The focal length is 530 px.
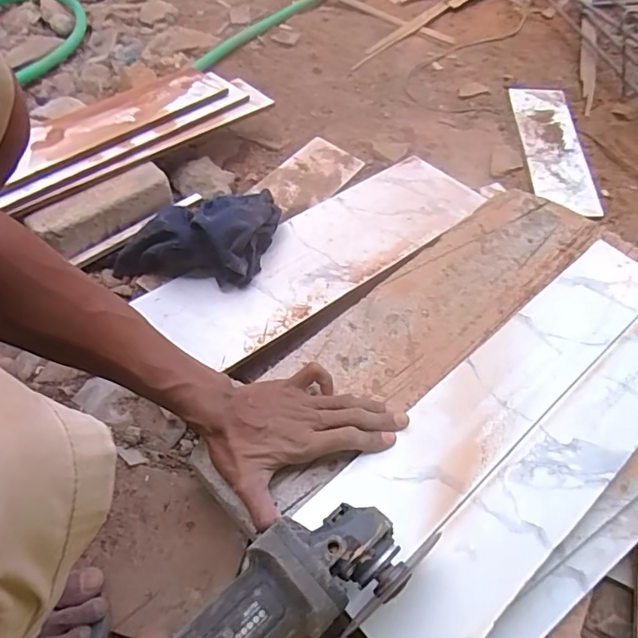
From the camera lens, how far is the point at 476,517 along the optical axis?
445 mm

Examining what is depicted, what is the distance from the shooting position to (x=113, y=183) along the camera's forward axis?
0.69 m

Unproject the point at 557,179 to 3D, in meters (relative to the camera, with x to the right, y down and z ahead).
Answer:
(0.373, -0.218, 0.824)

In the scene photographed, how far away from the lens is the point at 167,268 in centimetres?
67.5

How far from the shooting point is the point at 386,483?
459 mm

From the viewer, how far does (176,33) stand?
98.4 centimetres

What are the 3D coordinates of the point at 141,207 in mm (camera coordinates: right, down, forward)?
(-234, -147, 702)

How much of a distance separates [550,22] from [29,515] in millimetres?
1195

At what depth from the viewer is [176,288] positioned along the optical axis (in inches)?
26.54

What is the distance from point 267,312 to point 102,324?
269 millimetres

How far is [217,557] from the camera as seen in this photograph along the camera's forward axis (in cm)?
51.6

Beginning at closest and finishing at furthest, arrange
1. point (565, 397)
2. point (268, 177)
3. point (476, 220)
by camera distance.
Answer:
point (565, 397)
point (476, 220)
point (268, 177)

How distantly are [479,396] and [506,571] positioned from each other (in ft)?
0.51

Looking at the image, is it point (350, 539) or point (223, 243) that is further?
point (223, 243)

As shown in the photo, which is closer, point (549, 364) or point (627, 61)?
point (549, 364)

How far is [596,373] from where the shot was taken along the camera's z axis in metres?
0.52

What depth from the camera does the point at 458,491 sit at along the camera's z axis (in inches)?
17.87

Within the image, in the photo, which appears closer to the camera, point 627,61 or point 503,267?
point 503,267

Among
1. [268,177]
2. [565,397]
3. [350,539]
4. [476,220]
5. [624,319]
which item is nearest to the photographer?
[350,539]

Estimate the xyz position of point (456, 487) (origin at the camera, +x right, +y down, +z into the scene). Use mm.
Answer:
(120, 147, 455)

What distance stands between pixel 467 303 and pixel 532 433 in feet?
0.53

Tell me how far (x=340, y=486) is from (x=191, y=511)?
18.1cm

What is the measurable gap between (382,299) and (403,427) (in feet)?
0.51
